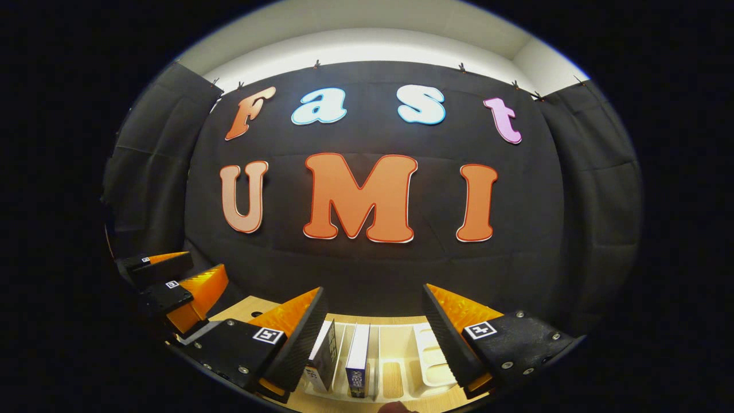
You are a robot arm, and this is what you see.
Pixel (407, 106) appears at a camera distance of 21.5 in.
The front-to-back separation from pixel (342, 327) back to pixel (452, 282) is 9.1 in.
In this image, the depth of pixel (291, 144) is roughly 22.3 in.
The distance between the lens and pixel (456, 245) is 21.7 in.
The direct distance between pixel (291, 144) and pixel (452, 282) works out to 31.4 in.
